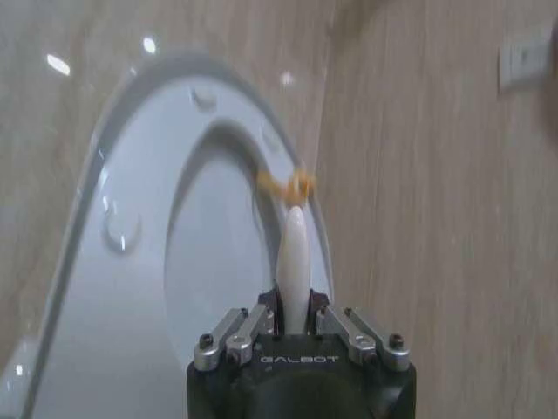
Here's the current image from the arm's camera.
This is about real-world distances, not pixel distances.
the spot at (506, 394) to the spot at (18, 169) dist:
36.1in.
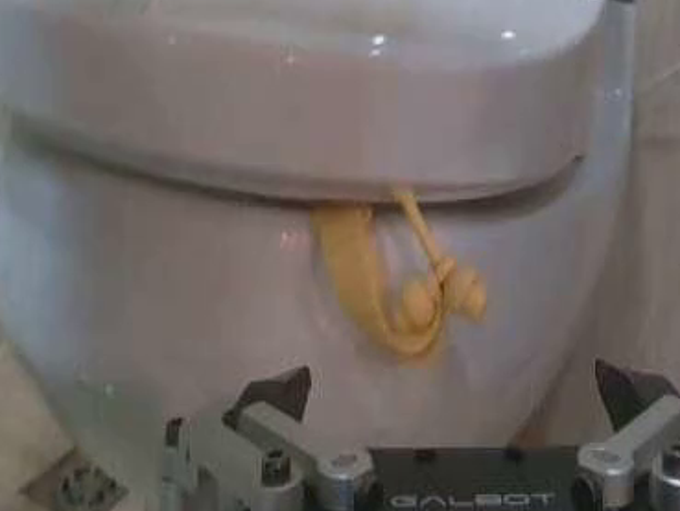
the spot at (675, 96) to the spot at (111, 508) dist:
29.1in.
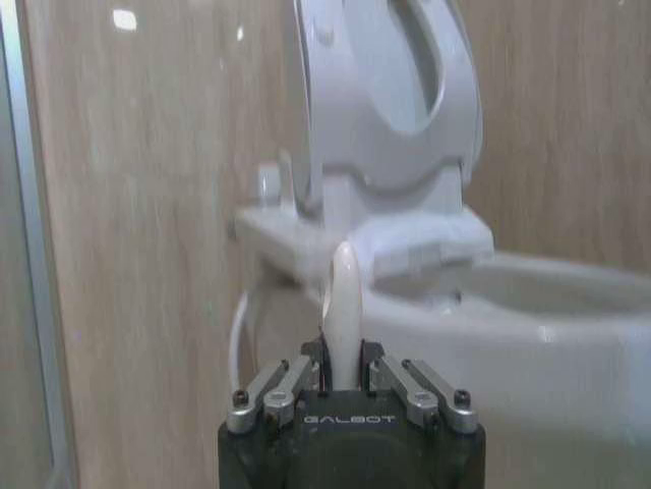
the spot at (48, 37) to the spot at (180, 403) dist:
23.2in.
